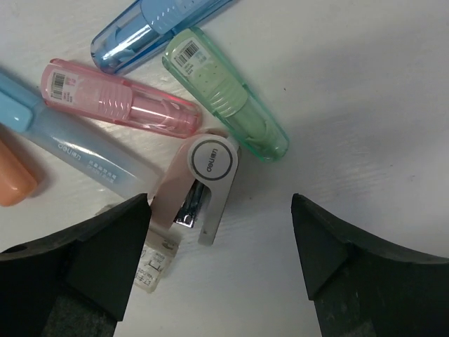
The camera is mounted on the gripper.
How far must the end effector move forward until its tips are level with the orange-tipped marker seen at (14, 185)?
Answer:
Along the gripper's pointing direction, the orange-tipped marker seen at (14, 185) lies ahead of the fingertips by 0.9 cm.
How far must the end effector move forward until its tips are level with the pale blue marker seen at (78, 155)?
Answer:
Along the gripper's pointing direction, the pale blue marker seen at (78, 155) lies ahead of the fingertips by 2.2 cm.
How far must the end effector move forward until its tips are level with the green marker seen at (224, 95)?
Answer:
Along the gripper's pointing direction, the green marker seen at (224, 95) lies ahead of the fingertips by 3.9 cm.
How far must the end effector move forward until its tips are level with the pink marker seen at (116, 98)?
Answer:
Along the gripper's pointing direction, the pink marker seen at (116, 98) lies ahead of the fingertips by 4.0 cm.
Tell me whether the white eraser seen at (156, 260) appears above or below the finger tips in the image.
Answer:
In the image, the white eraser seen at (156, 260) is below the finger tips.
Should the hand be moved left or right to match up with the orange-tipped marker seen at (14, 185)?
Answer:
The side of the gripper that the orange-tipped marker seen at (14, 185) is on is the left.
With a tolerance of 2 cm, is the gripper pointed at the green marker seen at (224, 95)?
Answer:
Nope.
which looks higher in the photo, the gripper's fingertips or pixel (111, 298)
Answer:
In the photo, the gripper's fingertips appear higher than pixel (111, 298).
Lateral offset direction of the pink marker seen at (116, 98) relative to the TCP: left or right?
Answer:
With respect to the fingers, the pink marker seen at (116, 98) is located on the left.
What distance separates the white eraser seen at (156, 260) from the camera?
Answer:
The picture puts the white eraser seen at (156, 260) at a depth of 16.5 cm.
